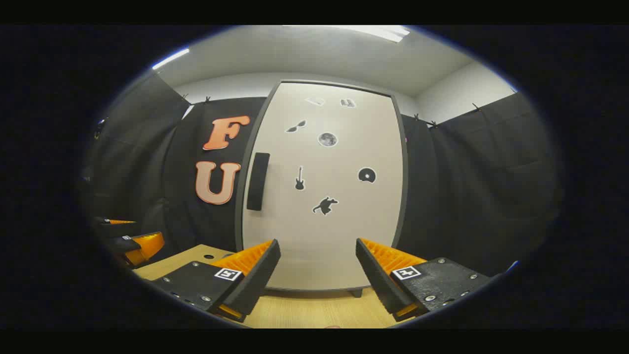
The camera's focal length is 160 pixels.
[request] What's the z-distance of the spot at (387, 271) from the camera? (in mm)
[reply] 76 mm
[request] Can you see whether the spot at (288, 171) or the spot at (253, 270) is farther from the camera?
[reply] The spot at (288, 171)
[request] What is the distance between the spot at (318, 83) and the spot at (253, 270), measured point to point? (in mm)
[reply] 513 mm
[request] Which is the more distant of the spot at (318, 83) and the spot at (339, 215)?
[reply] The spot at (318, 83)
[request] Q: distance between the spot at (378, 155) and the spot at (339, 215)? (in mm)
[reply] 194 mm
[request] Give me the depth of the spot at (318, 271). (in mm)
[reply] 326 mm
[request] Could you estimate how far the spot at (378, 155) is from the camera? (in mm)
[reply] 373 mm
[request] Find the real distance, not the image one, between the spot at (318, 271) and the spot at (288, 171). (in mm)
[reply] 288 mm
